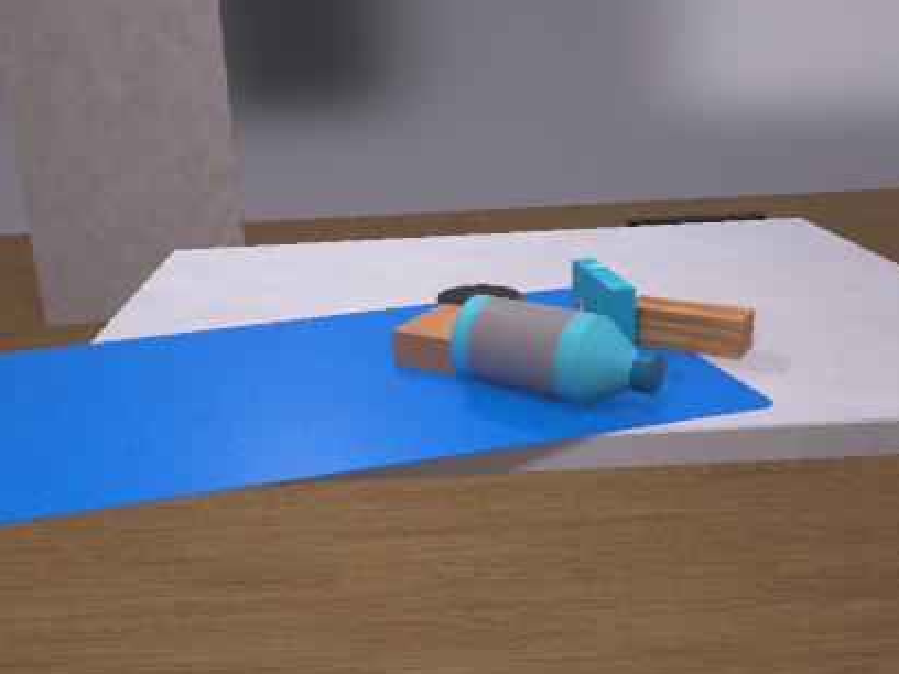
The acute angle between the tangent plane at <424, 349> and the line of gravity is 1 deg.
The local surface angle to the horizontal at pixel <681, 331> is 90 deg.
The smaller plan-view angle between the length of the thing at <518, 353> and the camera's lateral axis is 36 deg.
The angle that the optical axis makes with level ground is 19 deg.
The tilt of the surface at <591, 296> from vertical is 0 deg.
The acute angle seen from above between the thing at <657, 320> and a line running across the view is 31 deg.
